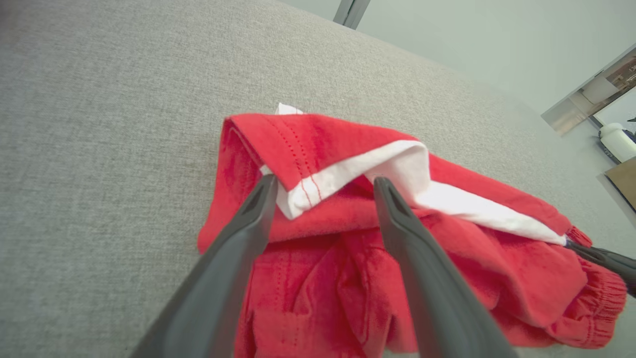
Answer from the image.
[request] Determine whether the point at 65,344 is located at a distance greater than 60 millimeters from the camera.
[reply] yep
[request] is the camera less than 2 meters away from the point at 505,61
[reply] yep
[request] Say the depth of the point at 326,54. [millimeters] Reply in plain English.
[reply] Measured from the camera, the point at 326,54 is 260 millimeters away.
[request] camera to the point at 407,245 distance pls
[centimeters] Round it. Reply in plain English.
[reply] The point at 407,245 lies at roughly 7 centimeters from the camera.
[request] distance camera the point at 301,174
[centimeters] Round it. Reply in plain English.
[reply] Looking through the camera, the point at 301,174 is about 11 centimeters away.
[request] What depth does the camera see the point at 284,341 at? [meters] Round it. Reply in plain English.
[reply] The point at 284,341 has a depth from the camera of 0.10 meters.
